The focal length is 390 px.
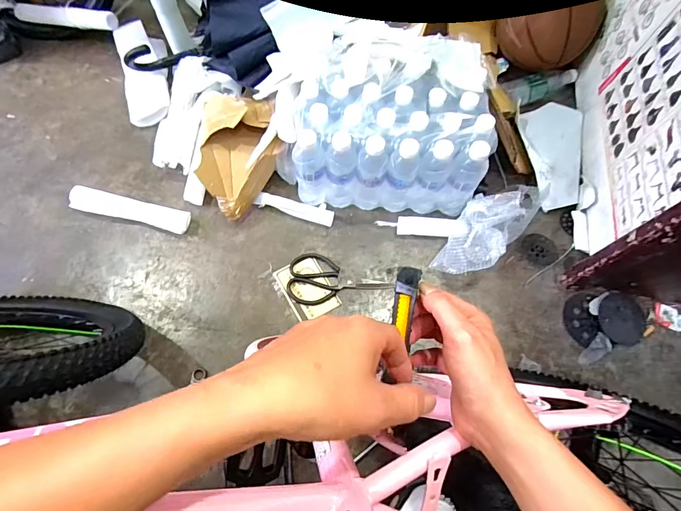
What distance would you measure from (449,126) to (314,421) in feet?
2.104

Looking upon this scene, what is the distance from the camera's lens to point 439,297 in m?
0.344

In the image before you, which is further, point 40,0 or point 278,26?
point 40,0

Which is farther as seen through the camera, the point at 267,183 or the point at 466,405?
the point at 267,183

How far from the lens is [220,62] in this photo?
898 mm

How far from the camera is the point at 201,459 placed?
0.192 metres

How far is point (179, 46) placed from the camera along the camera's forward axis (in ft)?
3.095

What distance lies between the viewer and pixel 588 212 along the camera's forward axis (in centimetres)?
85.2

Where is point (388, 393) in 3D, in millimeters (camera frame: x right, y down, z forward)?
(29, 85, 240)

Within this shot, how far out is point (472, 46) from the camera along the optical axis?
0.742 m

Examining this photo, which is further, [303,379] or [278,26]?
[278,26]

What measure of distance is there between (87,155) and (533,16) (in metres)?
1.100

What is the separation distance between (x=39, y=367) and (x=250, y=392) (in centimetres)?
37.7

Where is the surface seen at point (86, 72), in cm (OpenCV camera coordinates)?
(-68.1, -49.0, 104.2)

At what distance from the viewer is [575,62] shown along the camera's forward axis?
1018mm

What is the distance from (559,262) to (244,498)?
801mm

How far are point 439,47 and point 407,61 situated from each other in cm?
6.3

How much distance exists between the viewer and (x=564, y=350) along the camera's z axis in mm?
772

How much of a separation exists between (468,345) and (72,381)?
18.18 inches

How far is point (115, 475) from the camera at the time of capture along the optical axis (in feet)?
0.578

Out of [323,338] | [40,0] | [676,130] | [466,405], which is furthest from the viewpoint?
[40,0]

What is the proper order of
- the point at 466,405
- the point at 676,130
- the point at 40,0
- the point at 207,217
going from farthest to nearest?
the point at 40,0 > the point at 207,217 > the point at 676,130 > the point at 466,405

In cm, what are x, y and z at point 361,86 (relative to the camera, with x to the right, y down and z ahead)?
(4.0, -32.2, 74.5)
